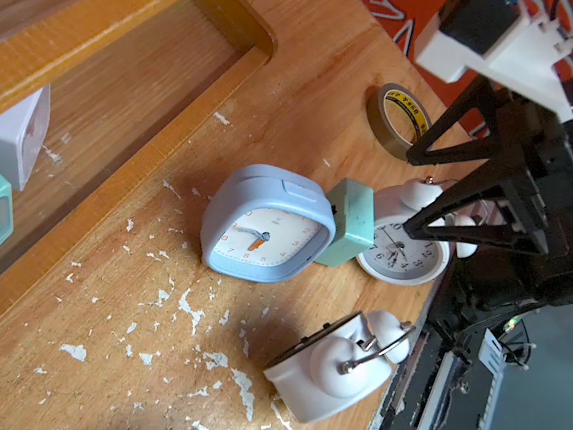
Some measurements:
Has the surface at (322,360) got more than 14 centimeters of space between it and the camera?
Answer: yes
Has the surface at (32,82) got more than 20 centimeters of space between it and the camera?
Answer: no
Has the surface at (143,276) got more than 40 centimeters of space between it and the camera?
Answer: no
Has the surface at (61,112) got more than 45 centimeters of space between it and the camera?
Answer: no
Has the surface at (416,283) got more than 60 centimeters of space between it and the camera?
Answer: no
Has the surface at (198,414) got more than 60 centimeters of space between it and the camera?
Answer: no
